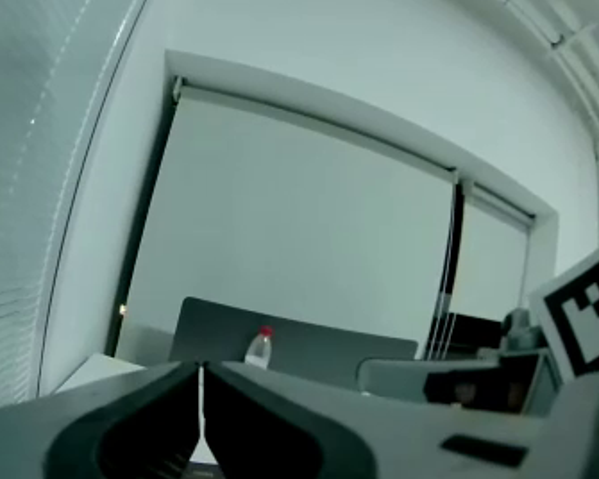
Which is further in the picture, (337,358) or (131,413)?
(337,358)

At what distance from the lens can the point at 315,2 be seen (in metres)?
0.91

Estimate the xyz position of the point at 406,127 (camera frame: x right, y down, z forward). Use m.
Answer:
(0.431, -0.415, 1.034)

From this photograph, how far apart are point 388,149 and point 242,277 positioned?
2.587 ft

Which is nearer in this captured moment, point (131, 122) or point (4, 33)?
point (4, 33)

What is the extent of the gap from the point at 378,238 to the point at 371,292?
0.669 ft

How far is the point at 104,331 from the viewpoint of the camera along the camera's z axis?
729 millimetres

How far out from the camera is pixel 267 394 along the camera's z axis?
0.264 feet

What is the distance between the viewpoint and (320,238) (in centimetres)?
100.6

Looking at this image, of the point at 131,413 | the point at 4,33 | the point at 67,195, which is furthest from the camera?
the point at 67,195

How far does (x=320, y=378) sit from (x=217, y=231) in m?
0.57

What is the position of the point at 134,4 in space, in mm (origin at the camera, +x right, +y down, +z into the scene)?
(-334, -568, 418)

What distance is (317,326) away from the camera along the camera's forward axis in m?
0.80

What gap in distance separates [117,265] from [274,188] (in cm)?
61.5

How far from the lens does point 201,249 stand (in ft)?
2.81

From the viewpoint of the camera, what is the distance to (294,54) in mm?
848

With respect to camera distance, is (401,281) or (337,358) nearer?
(337,358)

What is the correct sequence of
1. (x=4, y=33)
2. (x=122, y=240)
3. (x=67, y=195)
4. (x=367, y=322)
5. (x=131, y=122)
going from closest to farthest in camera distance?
(x=4, y=33)
(x=67, y=195)
(x=131, y=122)
(x=122, y=240)
(x=367, y=322)

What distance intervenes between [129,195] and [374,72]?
1.00 m

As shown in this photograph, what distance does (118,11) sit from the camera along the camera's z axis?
0.36m

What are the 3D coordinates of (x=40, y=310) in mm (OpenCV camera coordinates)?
(-485, 154, 351)

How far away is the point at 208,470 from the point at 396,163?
1176 mm

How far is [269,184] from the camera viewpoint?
3.093ft
